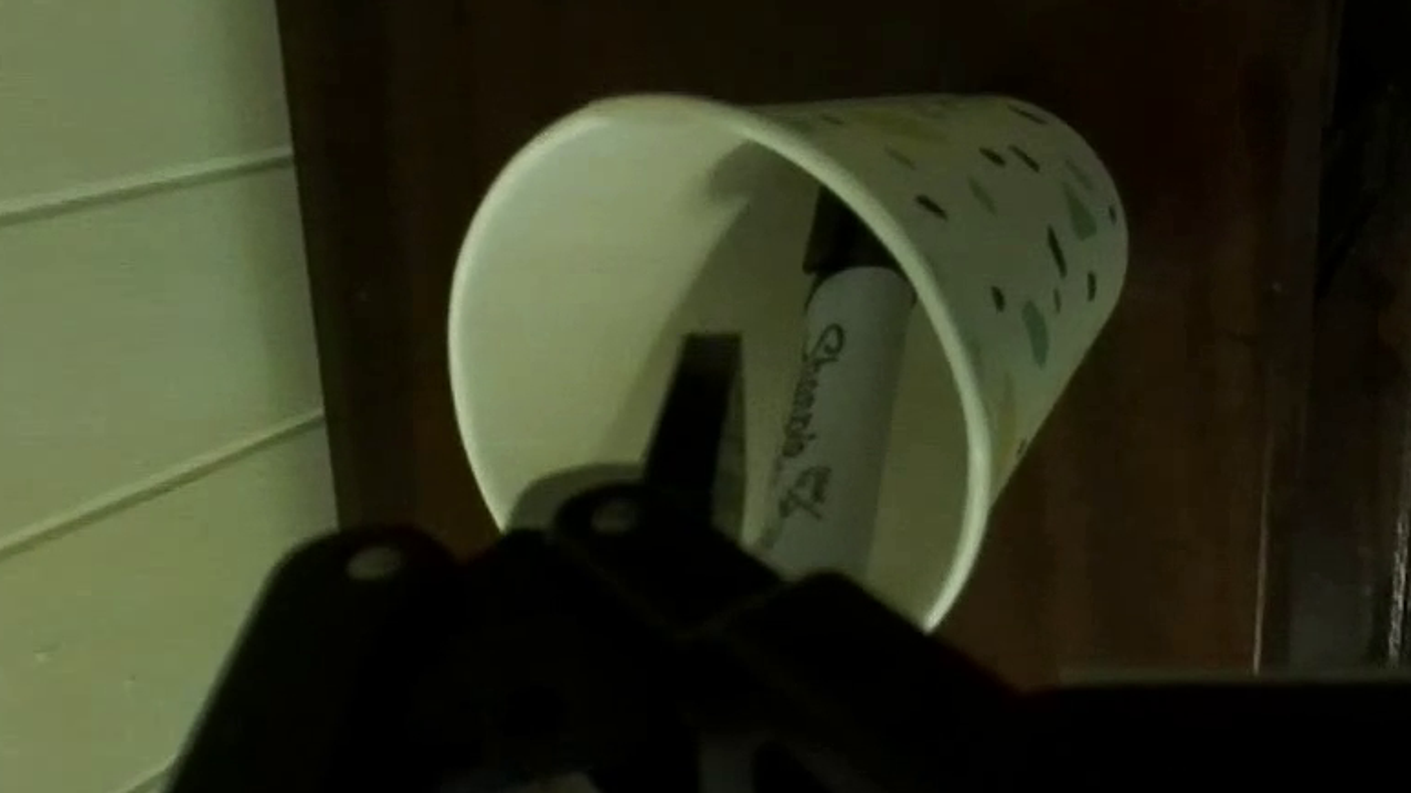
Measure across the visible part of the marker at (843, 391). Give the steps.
True span ≈ 1.6 cm
Endpoints: (795, 382), (892, 400)
Span in pixels = sqrt((892 - 795)^2 + (400 - 382)^2) = 99 px
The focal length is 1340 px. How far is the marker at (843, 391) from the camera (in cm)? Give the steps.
Depth = focal length * true span / span in pixels = 1340 * 1.6 / 99 = 21.7 cm
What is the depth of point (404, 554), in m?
0.108
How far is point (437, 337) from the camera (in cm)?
38.6
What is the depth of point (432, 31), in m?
0.363
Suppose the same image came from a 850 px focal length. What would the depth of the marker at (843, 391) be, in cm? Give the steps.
Depth = focal length * true span / span in pixels = 850 * 1.6 / 99 = 13.7 cm
